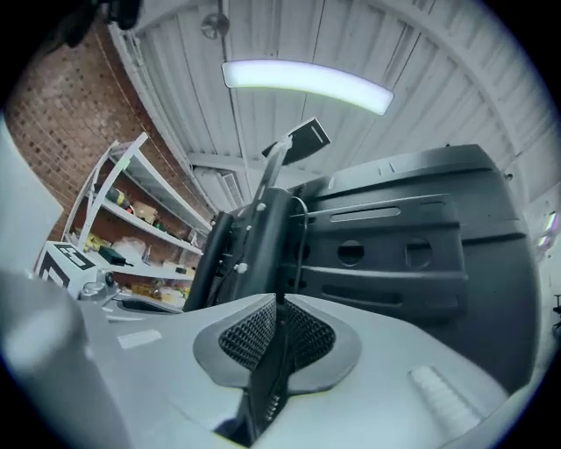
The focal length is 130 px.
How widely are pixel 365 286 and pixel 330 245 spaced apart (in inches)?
2.55

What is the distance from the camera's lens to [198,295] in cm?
27.3

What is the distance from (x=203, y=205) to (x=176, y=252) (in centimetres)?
112.3

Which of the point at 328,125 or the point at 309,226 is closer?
the point at 309,226

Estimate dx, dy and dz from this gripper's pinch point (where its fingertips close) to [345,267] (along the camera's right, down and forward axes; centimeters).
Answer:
(8.1, -0.8, 3.2)

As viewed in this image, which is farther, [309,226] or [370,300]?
[309,226]

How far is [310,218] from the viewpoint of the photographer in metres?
0.203

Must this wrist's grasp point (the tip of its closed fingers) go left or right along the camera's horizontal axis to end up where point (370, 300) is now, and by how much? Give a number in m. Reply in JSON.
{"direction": "right", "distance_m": 0.096}

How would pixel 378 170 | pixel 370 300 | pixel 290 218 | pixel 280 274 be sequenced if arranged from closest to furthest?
pixel 370 300 < pixel 280 274 < pixel 290 218 < pixel 378 170

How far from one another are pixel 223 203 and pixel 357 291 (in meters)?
3.055

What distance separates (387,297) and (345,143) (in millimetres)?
1772

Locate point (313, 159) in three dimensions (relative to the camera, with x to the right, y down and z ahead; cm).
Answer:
(44.8, -93.1, 168.3)

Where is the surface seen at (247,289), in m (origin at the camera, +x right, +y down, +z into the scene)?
(-0.041, 0.079, 0.154)

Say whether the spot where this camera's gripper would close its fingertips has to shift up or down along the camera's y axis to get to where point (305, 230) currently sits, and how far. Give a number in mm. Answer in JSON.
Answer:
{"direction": "up", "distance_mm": 48}

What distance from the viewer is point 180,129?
1.448 m

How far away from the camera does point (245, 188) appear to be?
2.633 metres

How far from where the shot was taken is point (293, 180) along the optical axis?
1915mm

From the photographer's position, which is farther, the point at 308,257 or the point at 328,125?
the point at 328,125

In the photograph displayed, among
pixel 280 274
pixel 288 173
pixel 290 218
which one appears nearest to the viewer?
pixel 280 274

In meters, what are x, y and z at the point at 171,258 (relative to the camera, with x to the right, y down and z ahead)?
(-1.948, 0.559, 1.945)

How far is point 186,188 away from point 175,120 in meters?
1.139

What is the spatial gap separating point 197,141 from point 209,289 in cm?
234.0

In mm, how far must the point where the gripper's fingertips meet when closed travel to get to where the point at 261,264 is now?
63

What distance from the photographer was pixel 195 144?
1.735 meters

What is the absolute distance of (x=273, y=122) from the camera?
1301 millimetres

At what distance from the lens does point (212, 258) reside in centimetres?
31.4

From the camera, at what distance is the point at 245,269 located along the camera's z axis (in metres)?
0.165
